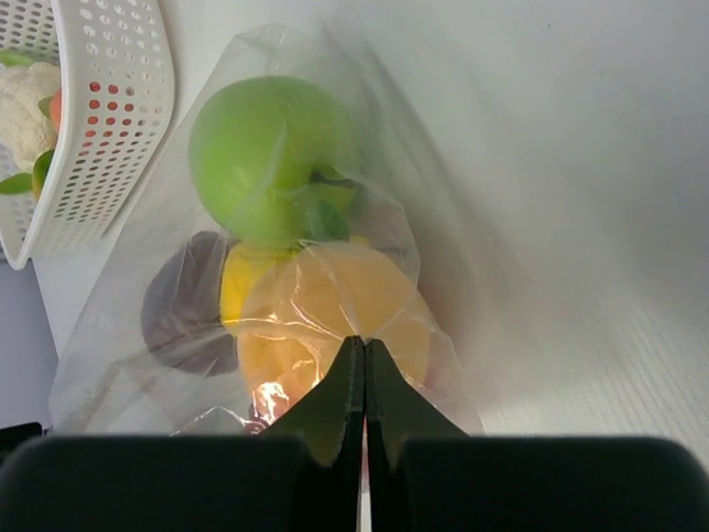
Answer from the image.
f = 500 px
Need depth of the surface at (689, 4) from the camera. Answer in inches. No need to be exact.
6 in
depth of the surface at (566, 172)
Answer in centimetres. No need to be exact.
18 cm
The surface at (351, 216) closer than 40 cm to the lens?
yes
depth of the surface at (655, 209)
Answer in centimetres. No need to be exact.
16 cm
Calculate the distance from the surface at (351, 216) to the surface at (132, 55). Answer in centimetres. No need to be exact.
24 cm
